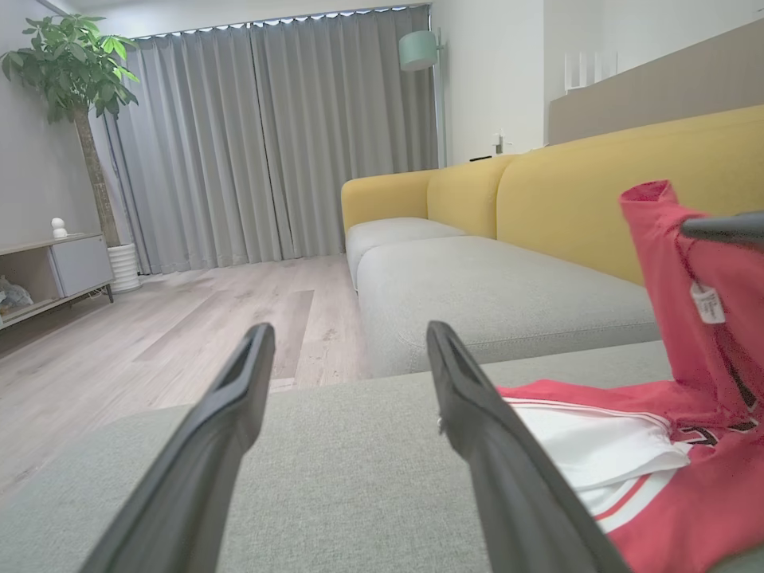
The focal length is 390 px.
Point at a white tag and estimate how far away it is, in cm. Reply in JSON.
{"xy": [703, 295], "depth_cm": 22.9}
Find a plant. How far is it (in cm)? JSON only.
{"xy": [70, 68], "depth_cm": 241.2}
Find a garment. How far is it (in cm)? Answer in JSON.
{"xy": [753, 404], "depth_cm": 24.0}
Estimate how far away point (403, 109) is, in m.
3.360
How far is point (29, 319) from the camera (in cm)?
241.2
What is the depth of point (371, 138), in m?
3.412
